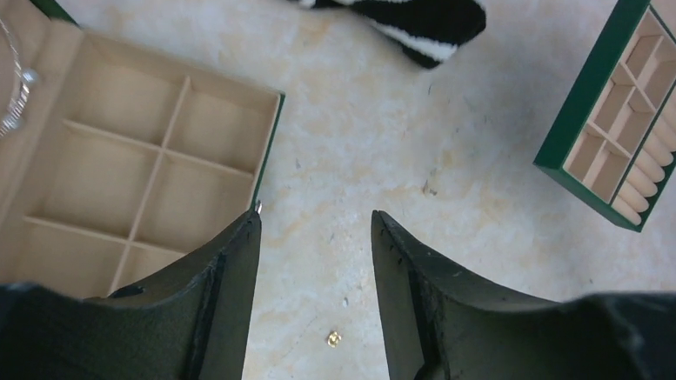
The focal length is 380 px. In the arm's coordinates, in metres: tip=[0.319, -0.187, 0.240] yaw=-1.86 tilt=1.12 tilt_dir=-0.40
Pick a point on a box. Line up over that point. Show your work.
Box: at (609, 147)
Where the gripper would land: (262, 243)
Offset right in the image ≈ 0.280 m
Offset up in the image ≈ 0.079 m
Image right, in the arm's axes = (cos(yaw), sin(yaw)) = (cos(-1.86), sin(-1.86)) = (-0.285, -0.958)
Image up, in the arm's axes = (-sin(yaw), cos(yaw)) = (0.958, -0.285)
Move = offset right × image right + offset up × image up = 0.280 × (-0.285, -0.958) + 0.079 × (0.958, -0.285) = (-0.004, -0.291) m
New position = tip + move = (0.319, -0.187) + (-0.004, -0.291) = (0.315, -0.478) m
Length of the move = √((-0.004)² + (-0.291)²) = 0.291 m
Lined up before moving (within 0.02 m)? 0.291 ≥ 0.02, so no
